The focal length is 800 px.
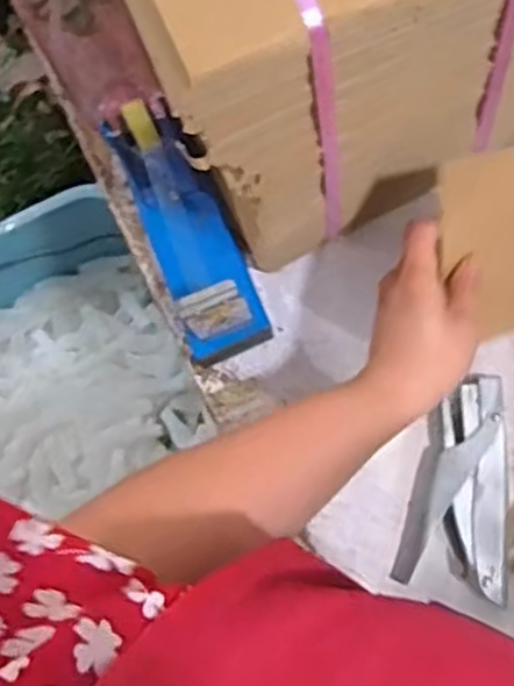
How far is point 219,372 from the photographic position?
64.2 centimetres

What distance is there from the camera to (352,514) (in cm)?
61.2

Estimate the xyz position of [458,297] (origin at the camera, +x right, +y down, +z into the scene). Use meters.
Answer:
(0.125, -0.028, 0.488)

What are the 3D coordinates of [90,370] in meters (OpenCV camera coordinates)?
(-0.241, 0.030, 1.275)

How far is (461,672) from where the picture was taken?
1.008ft

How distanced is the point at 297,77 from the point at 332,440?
0.680 feet

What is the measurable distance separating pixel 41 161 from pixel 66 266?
0.876ft

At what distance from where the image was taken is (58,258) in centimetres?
132.0

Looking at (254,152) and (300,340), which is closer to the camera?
(254,152)

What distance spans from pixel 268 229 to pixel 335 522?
21.7 centimetres

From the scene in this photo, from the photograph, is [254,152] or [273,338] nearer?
[254,152]

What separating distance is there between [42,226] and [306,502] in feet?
2.911

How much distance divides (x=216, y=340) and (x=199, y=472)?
16.6 cm

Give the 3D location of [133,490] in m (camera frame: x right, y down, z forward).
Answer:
(-0.060, 0.071, 0.448)

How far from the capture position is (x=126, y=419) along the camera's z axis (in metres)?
1.205

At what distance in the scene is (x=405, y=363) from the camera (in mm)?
479

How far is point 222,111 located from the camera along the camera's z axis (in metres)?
0.417

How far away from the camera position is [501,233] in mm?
503

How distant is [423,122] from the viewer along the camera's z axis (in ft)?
1.730

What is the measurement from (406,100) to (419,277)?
0.115 meters
